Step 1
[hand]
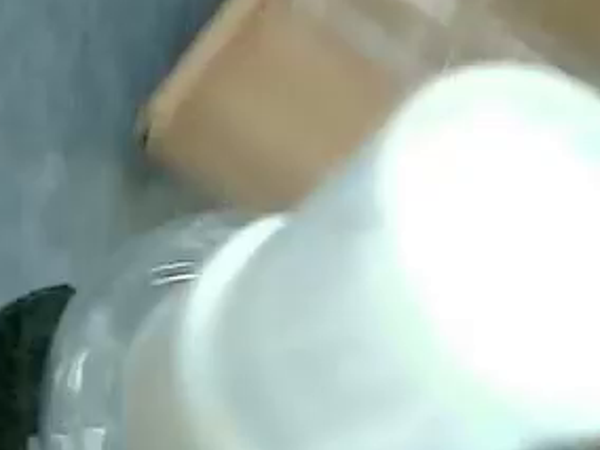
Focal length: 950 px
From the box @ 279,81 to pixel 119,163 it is 5 cm.
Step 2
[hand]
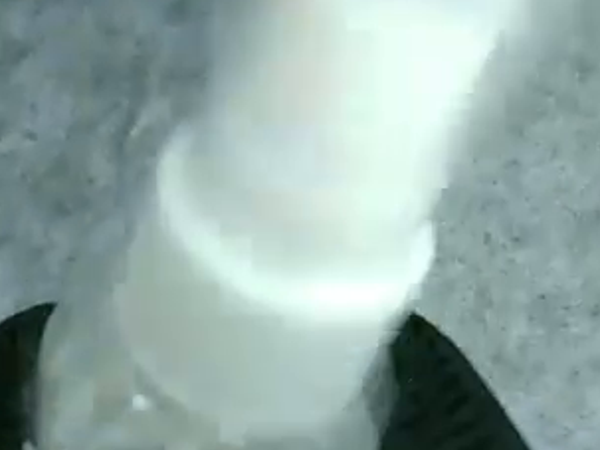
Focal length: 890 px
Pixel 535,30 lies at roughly 17 cm from the camera.
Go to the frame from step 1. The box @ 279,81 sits 28 cm from the camera.
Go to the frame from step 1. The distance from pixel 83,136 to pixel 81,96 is 1 cm.
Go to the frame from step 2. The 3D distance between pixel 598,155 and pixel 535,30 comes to 3 cm.
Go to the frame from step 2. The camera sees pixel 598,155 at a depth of 18 cm.
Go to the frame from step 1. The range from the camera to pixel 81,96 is 27 cm.
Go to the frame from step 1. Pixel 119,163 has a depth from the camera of 27 cm.
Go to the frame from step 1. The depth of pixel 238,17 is 24 cm.
